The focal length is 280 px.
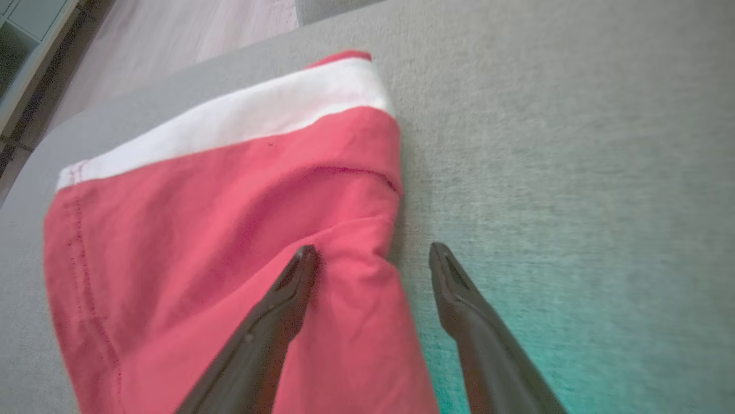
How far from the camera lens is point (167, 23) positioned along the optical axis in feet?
4.220

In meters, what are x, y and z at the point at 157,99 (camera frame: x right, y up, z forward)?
(-0.218, 0.134, 0.283)

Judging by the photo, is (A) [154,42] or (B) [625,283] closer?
(B) [625,283]

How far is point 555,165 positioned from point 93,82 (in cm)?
221.8

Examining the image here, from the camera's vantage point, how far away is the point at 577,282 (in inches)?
3.57

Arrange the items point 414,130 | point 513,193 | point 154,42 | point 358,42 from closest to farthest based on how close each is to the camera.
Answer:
point 513,193 → point 414,130 → point 358,42 → point 154,42

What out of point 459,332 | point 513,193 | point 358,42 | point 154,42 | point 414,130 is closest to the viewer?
point 459,332

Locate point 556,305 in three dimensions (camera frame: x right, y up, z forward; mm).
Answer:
(61, -25, 91)

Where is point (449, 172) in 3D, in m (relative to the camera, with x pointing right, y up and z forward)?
(0.034, 0.024, 0.118)

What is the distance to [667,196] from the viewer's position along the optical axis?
88 mm

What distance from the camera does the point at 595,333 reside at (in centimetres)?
8.5

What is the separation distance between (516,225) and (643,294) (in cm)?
4.2

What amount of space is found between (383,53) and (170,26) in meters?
1.674

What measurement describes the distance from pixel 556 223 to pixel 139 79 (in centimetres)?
169.0

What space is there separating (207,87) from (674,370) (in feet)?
1.068

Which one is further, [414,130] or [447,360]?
[414,130]

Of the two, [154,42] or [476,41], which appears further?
[154,42]

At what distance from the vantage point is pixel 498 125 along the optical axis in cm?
11.7

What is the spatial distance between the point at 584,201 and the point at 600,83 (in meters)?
0.052

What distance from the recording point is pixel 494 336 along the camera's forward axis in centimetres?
6.9

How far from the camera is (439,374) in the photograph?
9.8 cm

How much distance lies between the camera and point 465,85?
0.130 m

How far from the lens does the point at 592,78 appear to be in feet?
0.359
